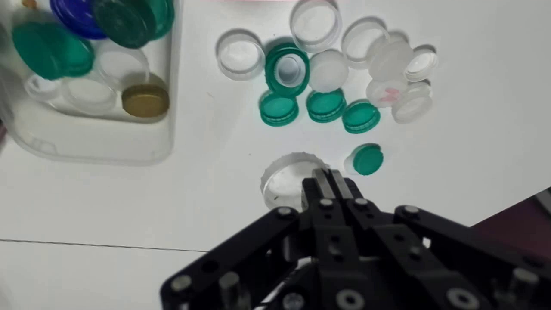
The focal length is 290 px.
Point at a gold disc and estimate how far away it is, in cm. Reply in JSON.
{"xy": [146, 103], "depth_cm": 25.3}
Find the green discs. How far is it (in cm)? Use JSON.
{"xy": [38, 50], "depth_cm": 20.6}
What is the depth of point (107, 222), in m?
0.43
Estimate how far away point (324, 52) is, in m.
0.26
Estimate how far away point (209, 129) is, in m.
0.32
